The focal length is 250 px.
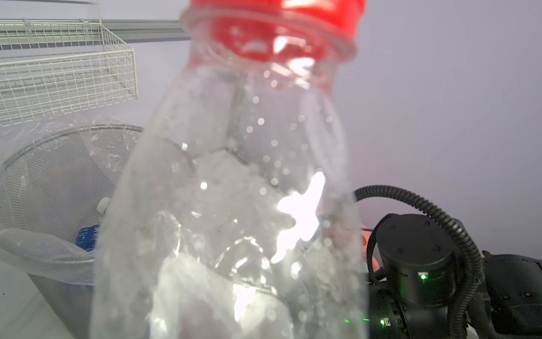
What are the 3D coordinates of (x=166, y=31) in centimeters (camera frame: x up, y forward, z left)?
(30.4, 56.8, 24.9)

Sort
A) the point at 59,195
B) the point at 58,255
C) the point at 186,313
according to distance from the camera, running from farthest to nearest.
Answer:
1. the point at 59,195
2. the point at 58,255
3. the point at 186,313

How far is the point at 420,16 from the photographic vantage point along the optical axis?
555 mm

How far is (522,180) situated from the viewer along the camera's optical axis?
21.95 inches

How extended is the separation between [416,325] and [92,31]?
0.65m

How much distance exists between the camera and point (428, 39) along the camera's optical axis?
56.0cm

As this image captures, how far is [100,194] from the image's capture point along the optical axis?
0.43 meters

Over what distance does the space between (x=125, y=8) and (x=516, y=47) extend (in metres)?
0.72

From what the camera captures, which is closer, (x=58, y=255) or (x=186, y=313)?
(x=186, y=313)

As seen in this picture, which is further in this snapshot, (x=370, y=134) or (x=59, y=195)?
(x=370, y=134)

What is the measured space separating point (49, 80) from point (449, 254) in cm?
64.6

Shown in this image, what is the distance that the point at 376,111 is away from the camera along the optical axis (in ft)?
2.17

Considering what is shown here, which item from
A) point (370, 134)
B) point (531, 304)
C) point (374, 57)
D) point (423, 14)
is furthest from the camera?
point (370, 134)

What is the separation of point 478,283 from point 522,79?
0.44 metres

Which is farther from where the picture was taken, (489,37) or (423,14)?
(423,14)

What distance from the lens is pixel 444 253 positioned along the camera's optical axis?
0.763 feet

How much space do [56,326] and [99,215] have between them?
191 millimetres

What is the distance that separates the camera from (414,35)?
569 millimetres

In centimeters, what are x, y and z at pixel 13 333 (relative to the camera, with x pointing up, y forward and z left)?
(-26.3, 37.1, 43.9)

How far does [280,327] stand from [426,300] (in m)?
0.24

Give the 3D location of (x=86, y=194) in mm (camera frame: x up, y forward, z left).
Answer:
(-42, 416, 335)

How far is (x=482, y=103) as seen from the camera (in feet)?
1.80

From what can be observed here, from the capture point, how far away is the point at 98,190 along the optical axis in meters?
0.43
